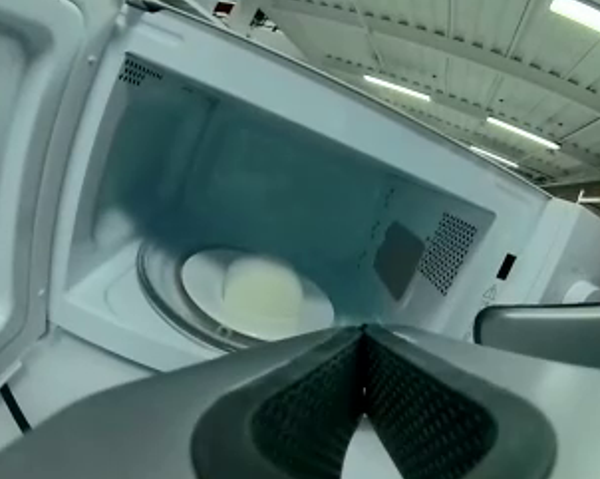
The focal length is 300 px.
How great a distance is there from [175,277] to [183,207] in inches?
6.96

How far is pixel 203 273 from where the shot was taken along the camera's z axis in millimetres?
298

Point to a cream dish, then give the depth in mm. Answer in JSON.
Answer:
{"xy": [253, 295], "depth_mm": 277}

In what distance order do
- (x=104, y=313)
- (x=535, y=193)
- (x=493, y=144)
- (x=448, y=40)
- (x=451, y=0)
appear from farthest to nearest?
(x=493, y=144) → (x=448, y=40) → (x=451, y=0) → (x=104, y=313) → (x=535, y=193)

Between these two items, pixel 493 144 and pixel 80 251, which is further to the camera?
pixel 493 144

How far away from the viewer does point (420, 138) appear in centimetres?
17.2

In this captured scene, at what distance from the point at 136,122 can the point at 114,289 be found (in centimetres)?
13.4

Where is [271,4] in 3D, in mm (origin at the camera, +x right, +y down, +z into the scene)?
(-490, -2964, 3176)

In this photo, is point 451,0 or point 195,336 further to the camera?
point 451,0

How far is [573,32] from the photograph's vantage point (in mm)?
1508

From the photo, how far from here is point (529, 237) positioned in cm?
19.7

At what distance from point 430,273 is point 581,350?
6.83 inches

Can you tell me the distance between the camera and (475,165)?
0.179 metres

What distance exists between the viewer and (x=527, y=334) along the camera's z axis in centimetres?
10.7

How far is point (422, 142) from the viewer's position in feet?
0.566

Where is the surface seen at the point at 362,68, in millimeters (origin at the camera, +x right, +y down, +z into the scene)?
(851, -2468, 3819)

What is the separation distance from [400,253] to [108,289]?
28.6cm

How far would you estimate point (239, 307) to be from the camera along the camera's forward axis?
274 millimetres
